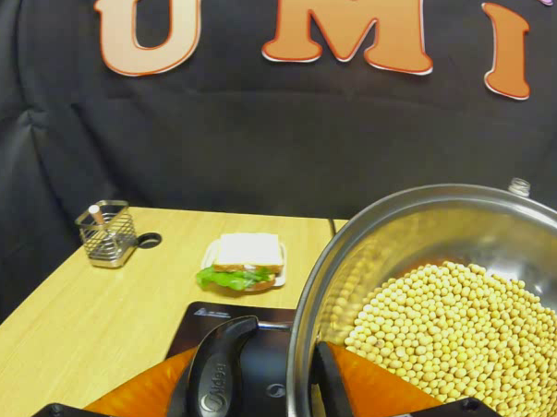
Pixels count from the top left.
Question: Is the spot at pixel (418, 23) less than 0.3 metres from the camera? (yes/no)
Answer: No

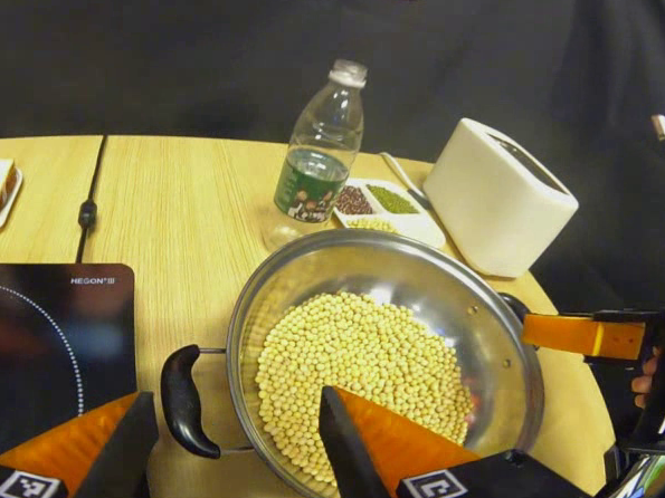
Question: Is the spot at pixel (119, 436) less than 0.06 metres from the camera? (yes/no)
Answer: No

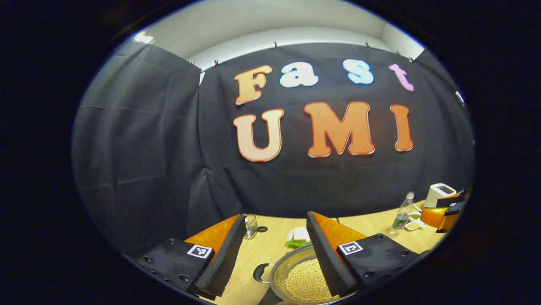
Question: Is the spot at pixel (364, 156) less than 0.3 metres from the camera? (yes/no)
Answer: No

